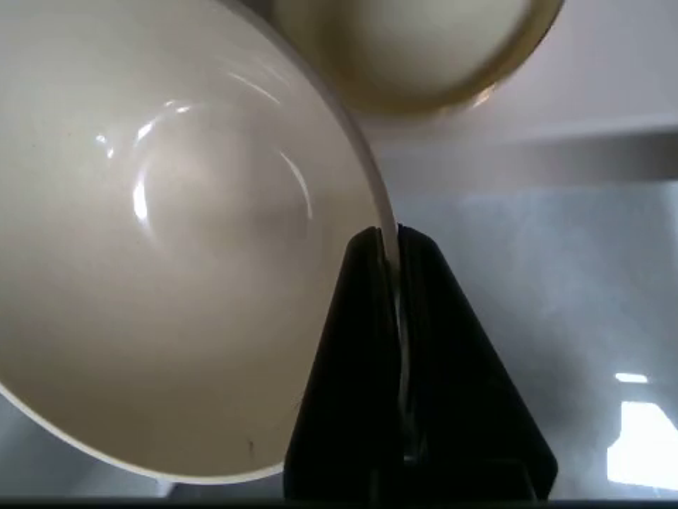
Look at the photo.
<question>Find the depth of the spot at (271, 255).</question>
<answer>~17.5 cm.</answer>
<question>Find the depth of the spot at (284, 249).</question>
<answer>~17.3 cm.</answer>
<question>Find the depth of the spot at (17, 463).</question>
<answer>~64.2 cm.</answer>
